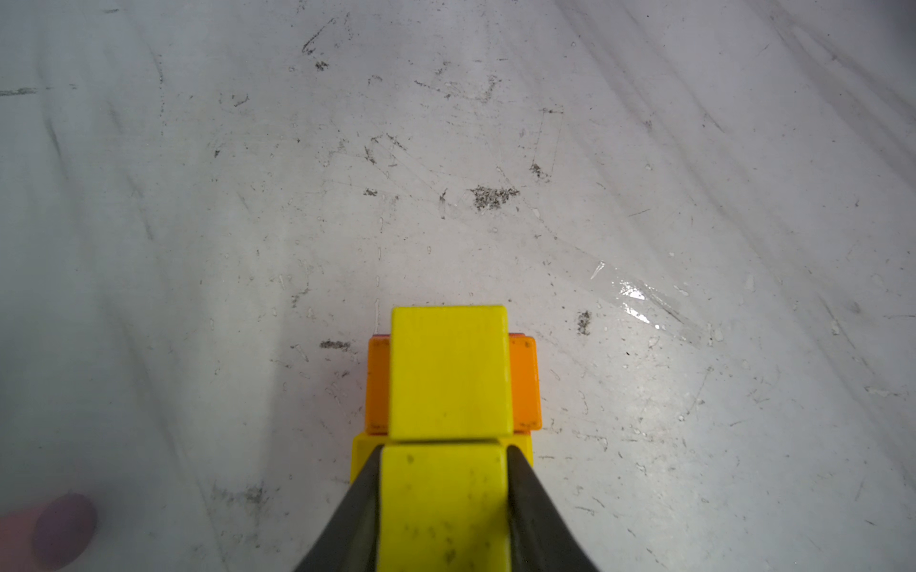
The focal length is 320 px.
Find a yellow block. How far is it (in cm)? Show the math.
Pixel: (444, 510)
Edges: (379, 507), (507, 507)
Apparent span = 507 − 379 = 128 px
Physical span ≈ 2.9 cm
Distance = focal length × physical span ÷ apparent span = 320 × 2.9 ÷ 128 = 7.2 cm
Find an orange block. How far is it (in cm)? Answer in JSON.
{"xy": [524, 386], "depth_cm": 10.8}
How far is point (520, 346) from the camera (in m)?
0.111
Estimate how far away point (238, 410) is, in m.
0.159
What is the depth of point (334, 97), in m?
0.208
